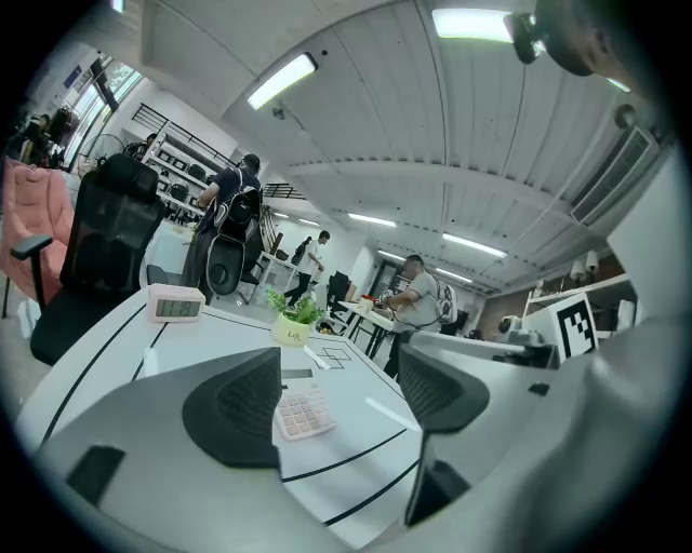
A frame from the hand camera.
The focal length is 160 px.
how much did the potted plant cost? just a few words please can't tell from the photo
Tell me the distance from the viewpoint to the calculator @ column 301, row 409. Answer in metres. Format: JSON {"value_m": 0.256}
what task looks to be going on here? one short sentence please the gripper seems to be reaching for the calculator on the white table.
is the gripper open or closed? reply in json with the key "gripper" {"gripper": "open"}
